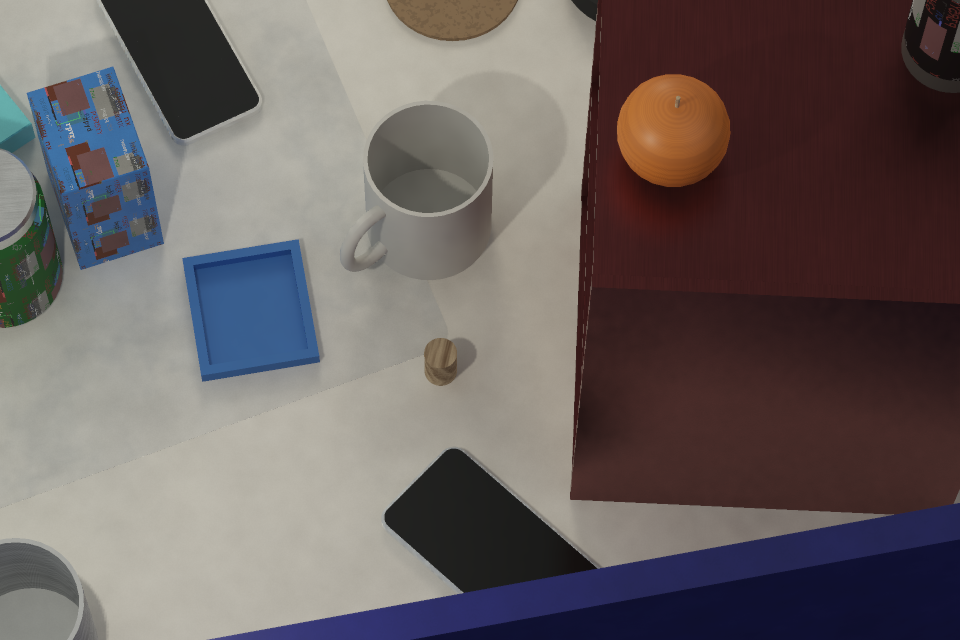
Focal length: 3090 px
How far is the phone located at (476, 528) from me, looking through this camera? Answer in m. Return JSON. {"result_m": 2.07}
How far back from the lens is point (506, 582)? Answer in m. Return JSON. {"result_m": 2.06}
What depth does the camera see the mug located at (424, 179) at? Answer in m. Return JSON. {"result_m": 2.18}
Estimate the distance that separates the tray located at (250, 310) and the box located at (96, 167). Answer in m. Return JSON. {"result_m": 0.16}
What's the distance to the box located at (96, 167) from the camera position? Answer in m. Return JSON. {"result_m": 2.05}
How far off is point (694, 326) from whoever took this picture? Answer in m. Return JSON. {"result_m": 1.82}
